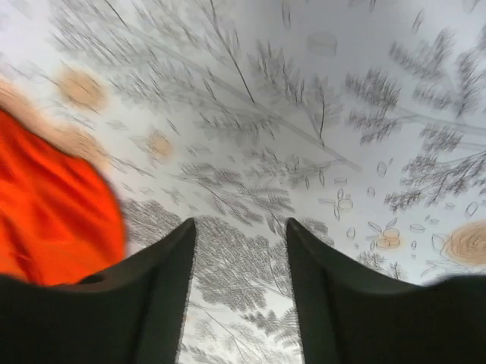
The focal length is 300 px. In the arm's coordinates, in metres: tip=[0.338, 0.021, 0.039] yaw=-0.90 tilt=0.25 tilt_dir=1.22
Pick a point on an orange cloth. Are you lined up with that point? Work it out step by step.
Orange cloth: at (63, 227)
Going straight down, the gripper lands at: (247, 190)
Error right in the picture ≈ -0.114 m
Error up in the picture ≈ -0.027 m
Picture right, in the arm's axes = (cos(yaw), sin(yaw)) = (cos(-0.90), sin(-0.90)) = (0.622, -0.783)
Picture up, in the arm's axes = (-sin(yaw), cos(yaw)) = (0.783, 0.622)
Move = error right × picture right + error up × picture up = -0.114 × (0.622, -0.783) + (-0.027) × (0.783, 0.622) = (-0.092, 0.072) m
New position = tip + move = (0.338, 0.021) + (-0.092, 0.072) = (0.246, 0.093) m
Length of the move = √((-0.092)² + 0.072²) = 0.117 m
Lined up (within 0.02 m)? 0.117 ≥ 0.02, so no
